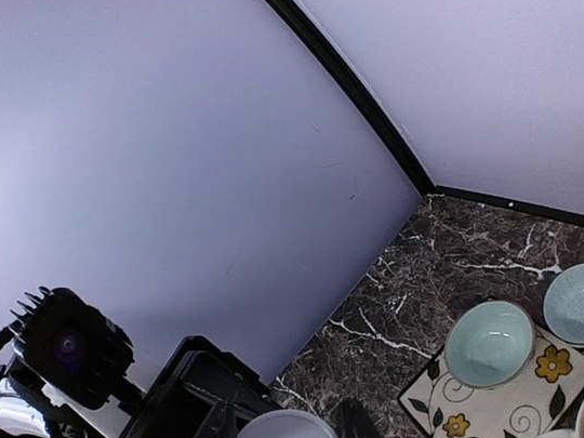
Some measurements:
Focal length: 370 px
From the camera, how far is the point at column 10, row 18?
Around 44.1cm.
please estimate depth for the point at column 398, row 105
Around 67.6cm.
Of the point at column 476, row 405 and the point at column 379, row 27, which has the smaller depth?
The point at column 476, row 405.
